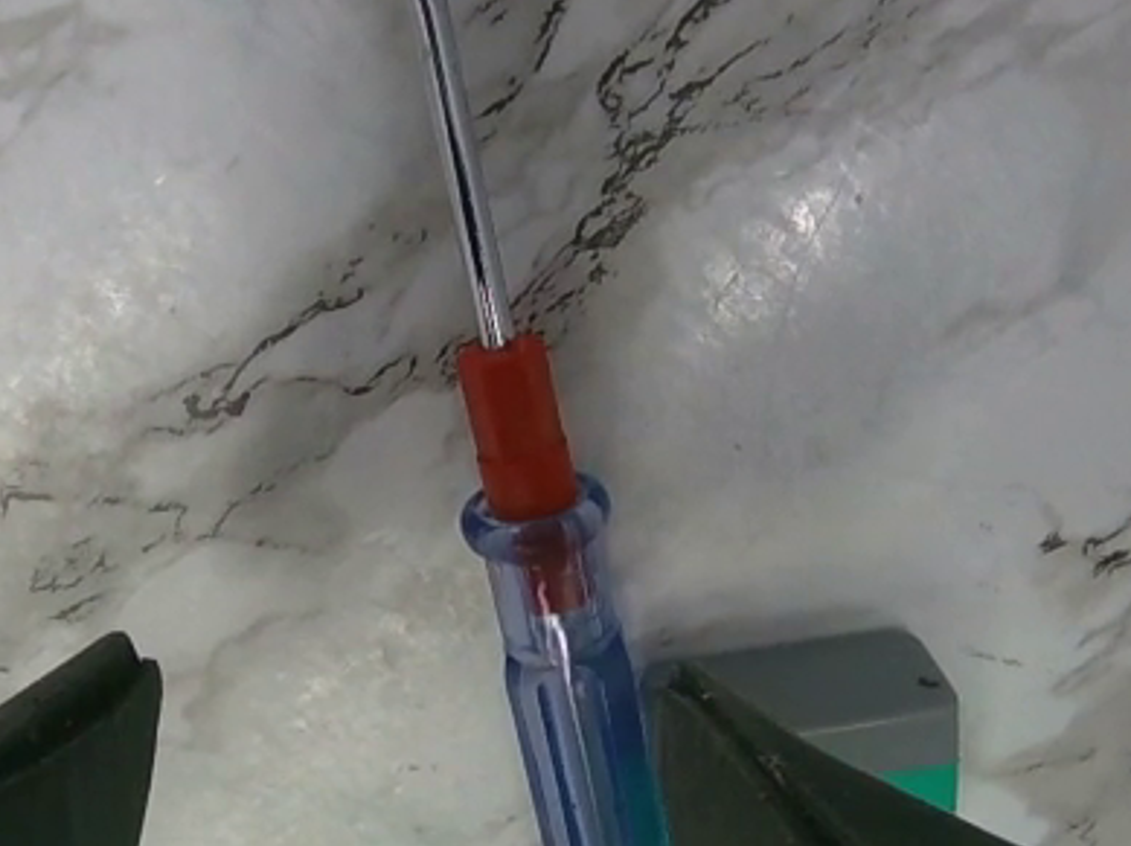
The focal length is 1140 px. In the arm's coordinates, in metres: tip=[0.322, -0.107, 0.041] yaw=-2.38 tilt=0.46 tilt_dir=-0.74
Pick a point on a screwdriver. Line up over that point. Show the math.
Screwdriver: pixel (536, 518)
Where the gripper would land: (414, 591)
Offset right in the image ≈ 0.018 m
Offset up in the image ≈ 0.019 m
Image right, in the arm's axes = (cos(yaw), sin(yaw)) = (cos(-2.38), sin(-2.38)) = (-0.724, -0.690)
Image up, in the arm's axes = (-sin(yaw), cos(yaw)) = (0.690, -0.724)
Move = offset right * image right + offset up * image up = 0.018 * (-0.724, -0.690) + 0.019 * (0.690, -0.724) = (0.000, -0.026) m
Goal = tip + move = (0.322, -0.107) + (0.000, -0.026) = (0.322, -0.133) m
Length of the move = sqrt(0.000^2 + (-0.026)^2) = 0.026 m
Already lined up (within 0.02 m)? 0.026 >= 0.02, so no
